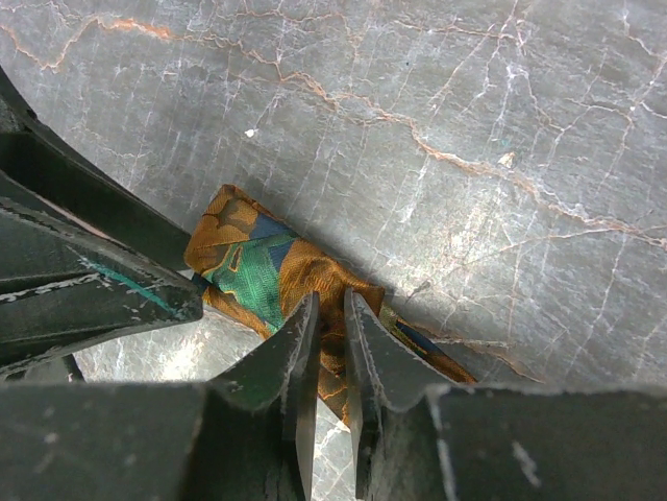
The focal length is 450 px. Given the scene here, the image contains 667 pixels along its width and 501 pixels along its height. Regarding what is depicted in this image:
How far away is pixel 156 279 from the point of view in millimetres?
150

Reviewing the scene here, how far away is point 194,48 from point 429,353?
17.6 centimetres

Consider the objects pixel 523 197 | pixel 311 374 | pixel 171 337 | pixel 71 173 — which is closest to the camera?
pixel 311 374

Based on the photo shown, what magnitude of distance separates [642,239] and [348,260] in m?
0.089

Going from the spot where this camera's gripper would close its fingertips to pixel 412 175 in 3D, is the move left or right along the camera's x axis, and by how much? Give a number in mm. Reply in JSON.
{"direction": "right", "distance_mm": 27}

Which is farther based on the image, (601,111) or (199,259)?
(199,259)

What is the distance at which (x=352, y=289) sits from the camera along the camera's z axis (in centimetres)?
14.6

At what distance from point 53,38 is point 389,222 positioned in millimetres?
263

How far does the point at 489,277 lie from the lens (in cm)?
13.8

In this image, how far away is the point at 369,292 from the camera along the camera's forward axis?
0.489ft

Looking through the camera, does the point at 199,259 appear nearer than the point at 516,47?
No

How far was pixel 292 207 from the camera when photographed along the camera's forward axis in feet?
0.584

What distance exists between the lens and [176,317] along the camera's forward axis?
159 millimetres

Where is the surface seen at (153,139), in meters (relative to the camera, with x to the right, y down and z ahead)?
(-0.089, -0.055, 0.224)

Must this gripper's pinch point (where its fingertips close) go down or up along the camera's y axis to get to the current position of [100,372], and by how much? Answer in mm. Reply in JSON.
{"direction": "down", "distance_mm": 46}

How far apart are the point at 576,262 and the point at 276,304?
0.093 m

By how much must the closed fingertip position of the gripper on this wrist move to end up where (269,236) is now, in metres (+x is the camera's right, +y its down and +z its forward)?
(-0.022, -0.022, 0.008)

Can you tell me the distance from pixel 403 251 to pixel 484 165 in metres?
0.038

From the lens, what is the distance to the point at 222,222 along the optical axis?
0.166 m

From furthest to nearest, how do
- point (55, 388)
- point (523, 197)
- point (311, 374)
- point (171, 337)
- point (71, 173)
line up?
point (171, 337)
point (71, 173)
point (523, 197)
point (311, 374)
point (55, 388)

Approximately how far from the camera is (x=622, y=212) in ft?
0.398

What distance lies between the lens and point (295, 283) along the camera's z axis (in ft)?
0.496

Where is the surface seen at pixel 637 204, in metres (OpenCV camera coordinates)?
(0.082, -0.012, 0.120)

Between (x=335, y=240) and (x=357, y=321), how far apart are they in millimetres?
56

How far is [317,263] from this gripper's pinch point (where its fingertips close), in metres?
0.014

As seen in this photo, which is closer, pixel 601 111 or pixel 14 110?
pixel 601 111

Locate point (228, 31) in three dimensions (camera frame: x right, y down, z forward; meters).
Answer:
(-0.047, -0.099, 0.203)
